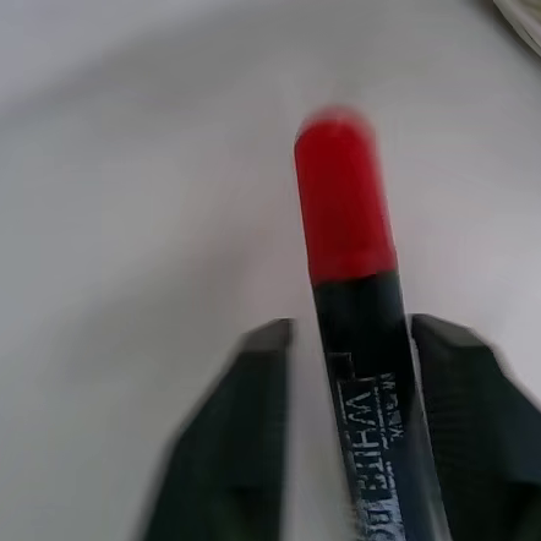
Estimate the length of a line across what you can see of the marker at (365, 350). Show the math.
Real size ~ 1.6 cm
Edge pixels: (326, 357), (409, 343)
Apparent size = sqrt((409 - 326)**2 + (357 - 343)**2) = 84 px
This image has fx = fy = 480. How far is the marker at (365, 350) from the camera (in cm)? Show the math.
Depth = focal length * real size / apparent size = 480 * 1.6 / 84 = 9.1 cm
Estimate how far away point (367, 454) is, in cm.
9.0
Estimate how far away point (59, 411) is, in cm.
9.2
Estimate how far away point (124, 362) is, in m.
0.099
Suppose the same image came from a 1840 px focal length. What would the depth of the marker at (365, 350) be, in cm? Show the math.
Depth = focal length * real size / apparent size = 1840 * 1.6 / 84 = 35.0 cm
